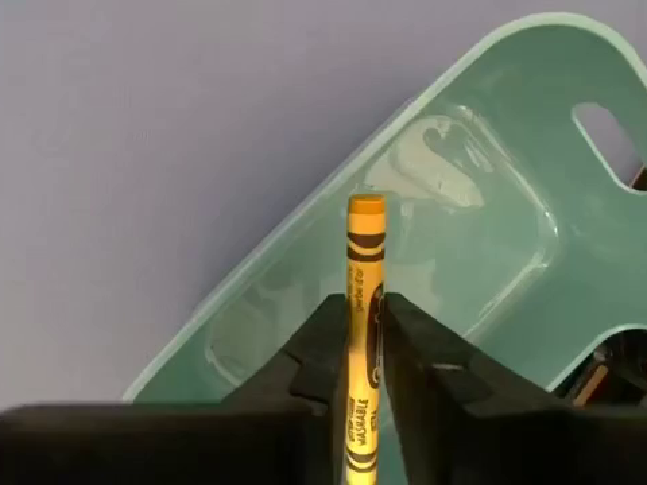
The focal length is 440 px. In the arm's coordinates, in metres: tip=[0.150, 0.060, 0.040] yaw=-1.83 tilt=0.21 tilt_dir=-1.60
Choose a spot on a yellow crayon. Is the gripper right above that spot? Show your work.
Yellow crayon: pixel (363, 324)
Where the gripper would land: (331, 252)
Error right in the picture ≈ -0.005 m (measured parallel to the ground, though from here the point appears right of the landing spot)
Error up in the picture ≈ 0.003 m
Picture right, in the arm's axes = (cos(yaw), sin(yaw)) = (cos(-1.83), sin(-1.83)) = (-0.256, -0.967)
Picture up, in the arm's axes = (-sin(yaw), cos(yaw)) = (0.967, -0.256)
Move = error right * picture right + error up * picture up = -0.005 * (-0.256, -0.967) + 0.003 * (0.967, -0.256) = (0.004, 0.004) m
Goal = tip + move = (0.150, 0.060) + (0.004, 0.004) = (0.154, 0.064) m
Distance to move = sqrt(0.004^2 + 0.004^2) = 0.006 m
Lined up (within 0.02 m)? 0.006 < 0.02, so yes
